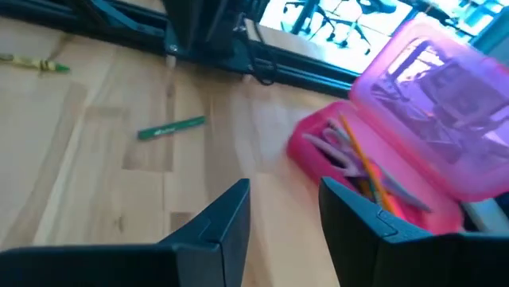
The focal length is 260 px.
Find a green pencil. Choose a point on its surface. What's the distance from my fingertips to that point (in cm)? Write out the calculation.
Where the fingertips would meet: at (283, 189), depth ≈ 10.9 cm
Green pencil: at (172, 127), depth ≈ 27.1 cm
Ahead = object depth − fingertip depth = 27.1 − 10.9 = 16.2 cm
Right of the fingertips ≈ -10.1 cm
Down from the fingertips ≈ -3.7 cm
Distance = √(ahead² + right² + down²) = √(16.2² + (-10.1)² + (-3.7)²) = 19.4 cm
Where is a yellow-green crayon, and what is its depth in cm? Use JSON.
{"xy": [33, 64], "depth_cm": 25.5}
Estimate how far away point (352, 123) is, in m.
0.373
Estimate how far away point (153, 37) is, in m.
0.324
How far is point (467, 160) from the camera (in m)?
0.315
